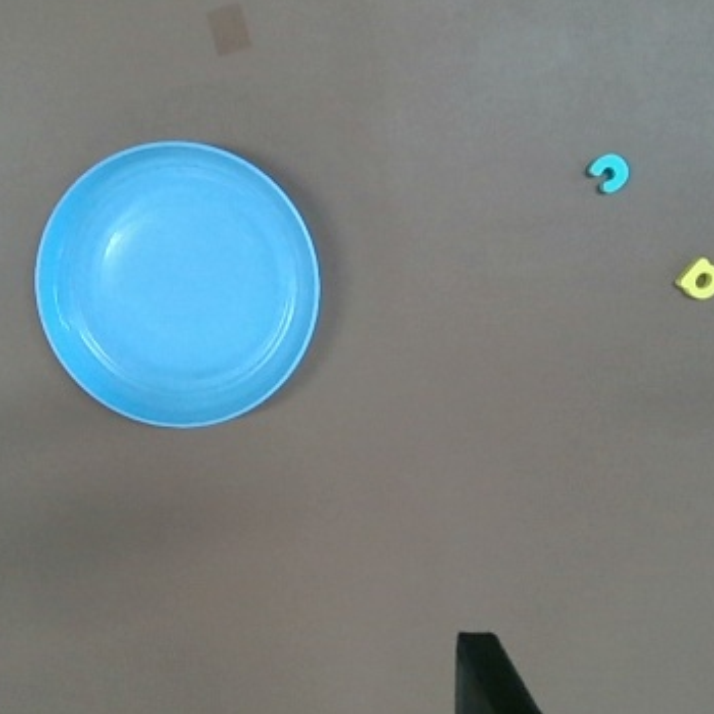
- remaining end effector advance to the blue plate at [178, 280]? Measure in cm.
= 41.1
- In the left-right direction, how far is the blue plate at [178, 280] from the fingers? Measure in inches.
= 2.4 to the left
